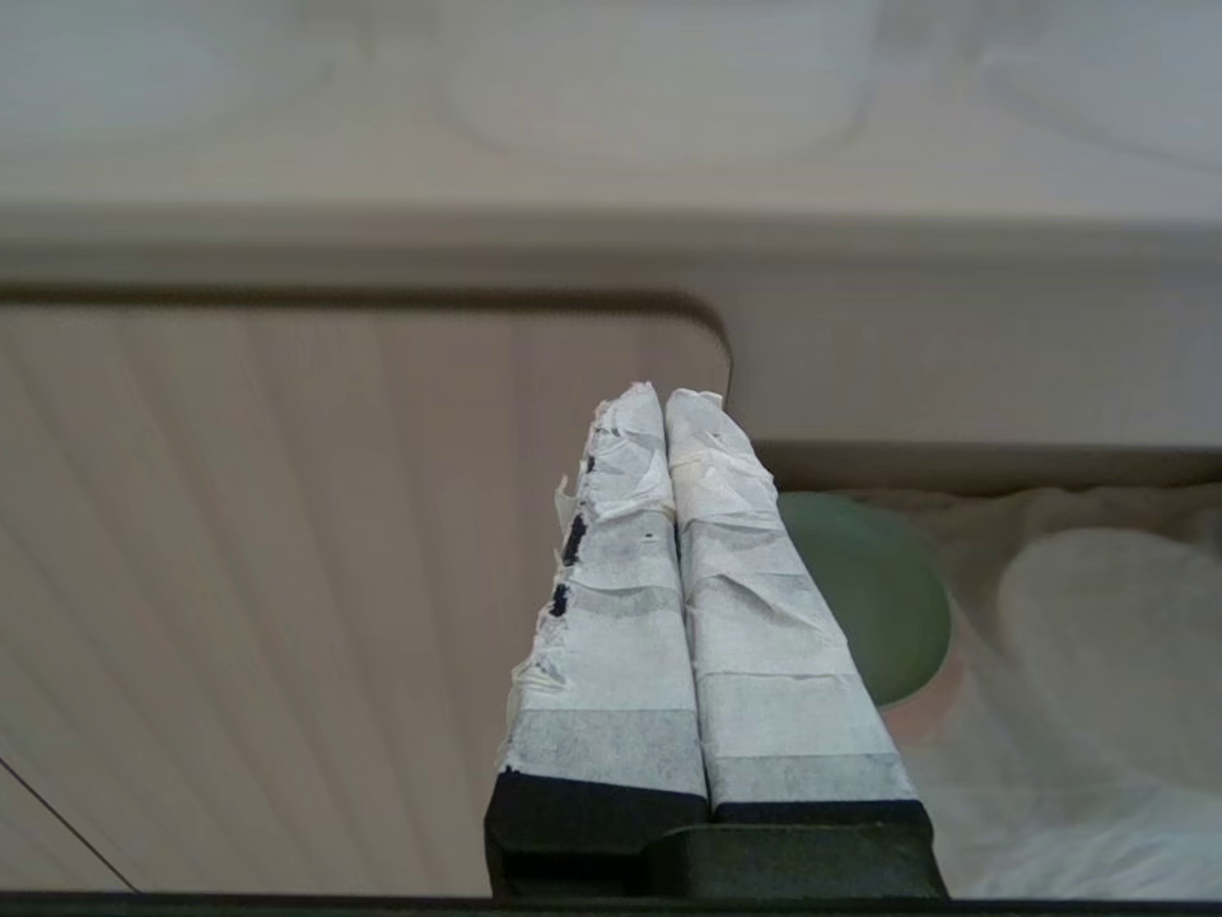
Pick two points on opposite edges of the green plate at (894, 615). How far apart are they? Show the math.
Actual size ≈ 16.2 cm
Endpoints: (834, 495), (928, 681)
Apparent size = √((928 − 834)² + (681 − 495)²) = 208 px
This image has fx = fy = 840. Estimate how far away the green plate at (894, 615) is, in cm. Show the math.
Distance from the camera = focal length × actual size ÷ apparent size = 840 × 16.2 ÷ 208 = 65.4 cm
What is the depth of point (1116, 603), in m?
0.653
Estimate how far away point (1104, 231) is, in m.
0.241
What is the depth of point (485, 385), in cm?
26.8
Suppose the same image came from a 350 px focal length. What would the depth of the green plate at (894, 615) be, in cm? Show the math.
Distance from the camera = focal length × actual size ÷ apparent size = 350 × 16.2 ÷ 208 = 27.3 cm
